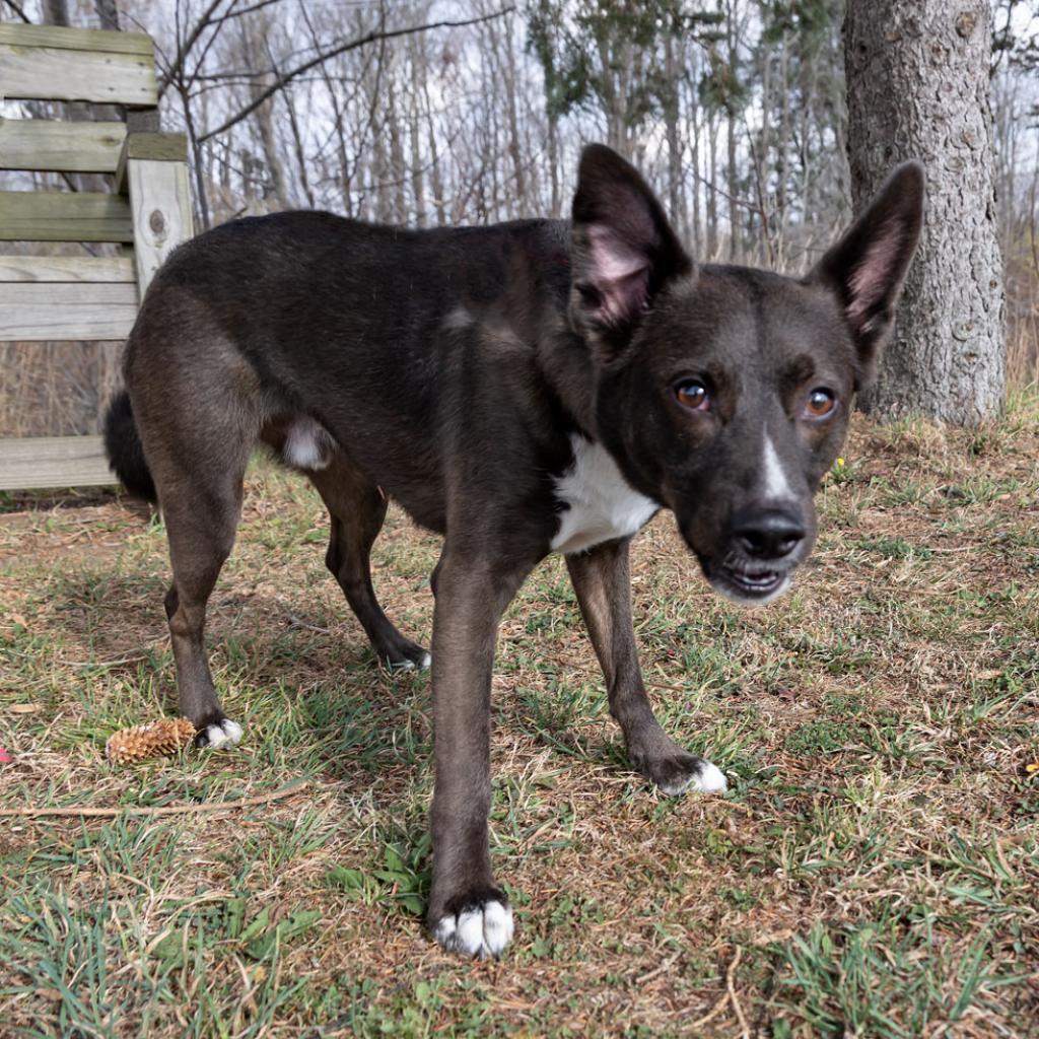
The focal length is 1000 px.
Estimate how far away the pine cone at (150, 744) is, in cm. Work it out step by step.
Edge pixels: (105, 751), (195, 730)
Physical size: about 8.9 cm
Size in the image = sqrt((195 - 105)^2 + (751 - 730)^2) = 92 px
Distance from the camera = focal length * physical size / size in the image = 1000 * 8.9 / 92 = 96.7 cm
